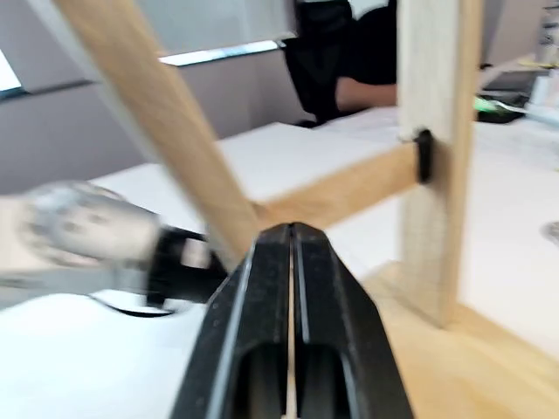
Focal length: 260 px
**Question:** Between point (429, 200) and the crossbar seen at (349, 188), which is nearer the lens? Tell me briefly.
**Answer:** The crossbar seen at (349, 188) is closest.

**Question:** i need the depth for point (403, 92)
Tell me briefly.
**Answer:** Roughly 0.154 m from the viewpoint.

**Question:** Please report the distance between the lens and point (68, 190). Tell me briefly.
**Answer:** Close to 0.160 m.

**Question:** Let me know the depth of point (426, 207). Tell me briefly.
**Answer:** Its depth is about 0.172 m.

